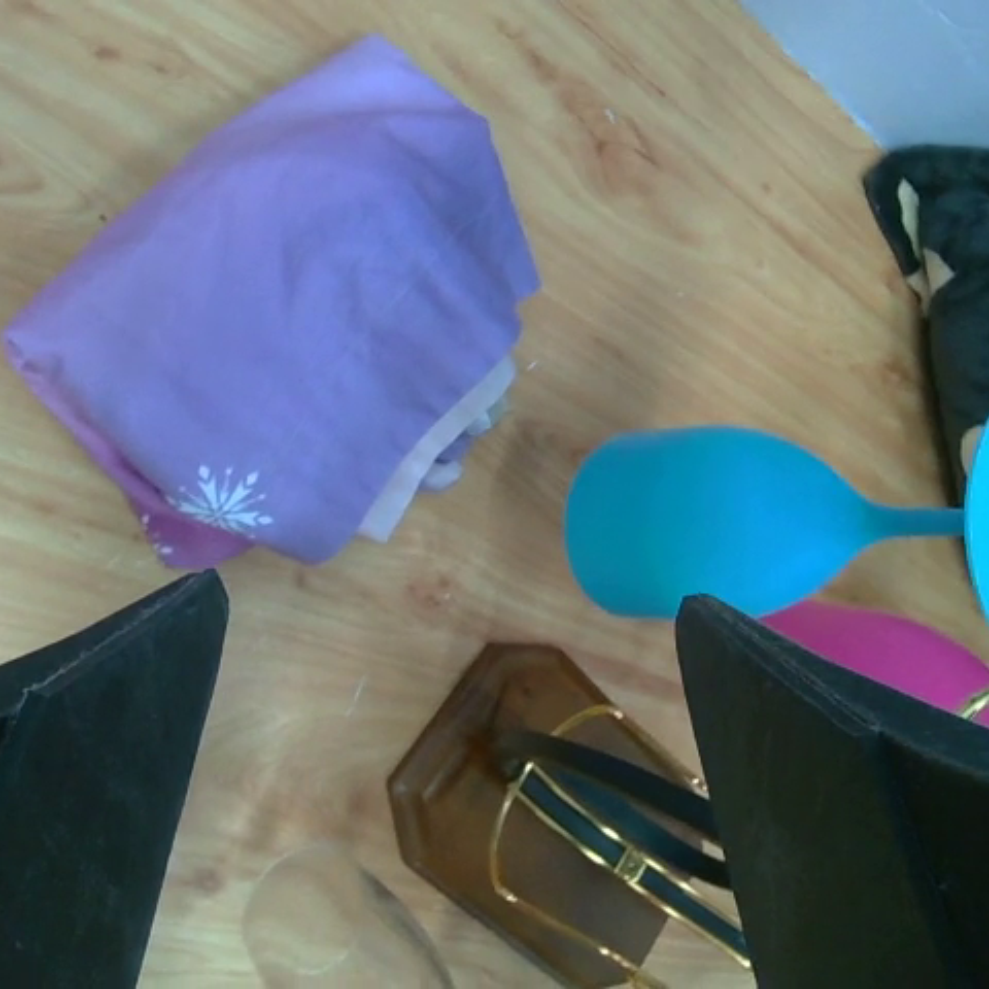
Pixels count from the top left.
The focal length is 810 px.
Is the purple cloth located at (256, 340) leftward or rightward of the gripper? left
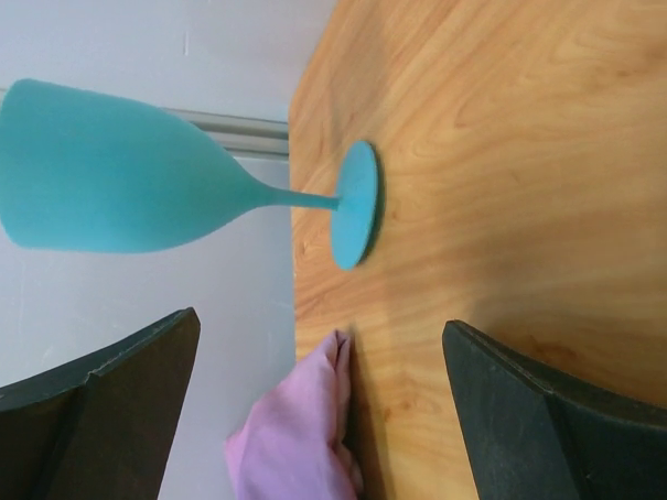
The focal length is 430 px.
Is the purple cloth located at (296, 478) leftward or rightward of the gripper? left
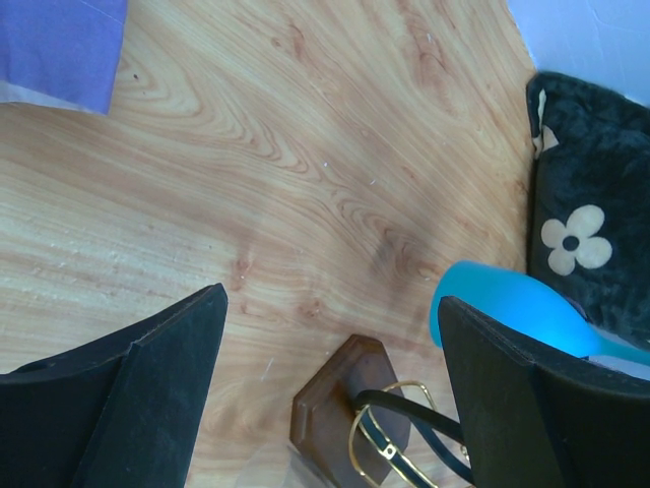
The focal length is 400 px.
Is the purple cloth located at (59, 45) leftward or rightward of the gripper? left
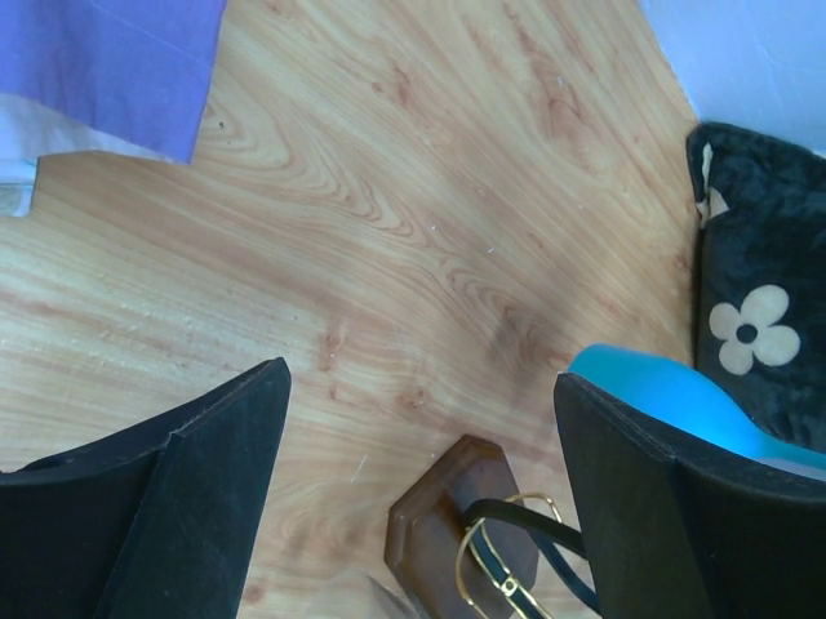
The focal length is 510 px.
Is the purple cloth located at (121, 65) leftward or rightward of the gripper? left
